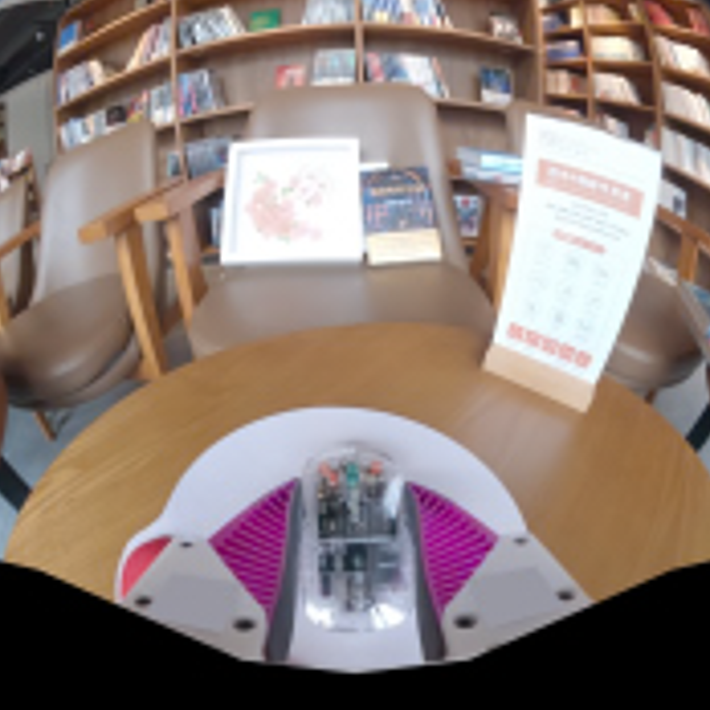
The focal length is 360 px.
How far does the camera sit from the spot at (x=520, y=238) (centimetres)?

roughly 24.7 centimetres

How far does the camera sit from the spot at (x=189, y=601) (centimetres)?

roughly 6.6 centimetres

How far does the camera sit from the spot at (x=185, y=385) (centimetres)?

roughly 30.1 centimetres

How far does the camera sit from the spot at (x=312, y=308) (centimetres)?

roughly 58.9 centimetres

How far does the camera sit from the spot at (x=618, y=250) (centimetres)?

roughly 19.6 centimetres

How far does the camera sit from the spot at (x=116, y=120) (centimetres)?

roughly 128.3 centimetres

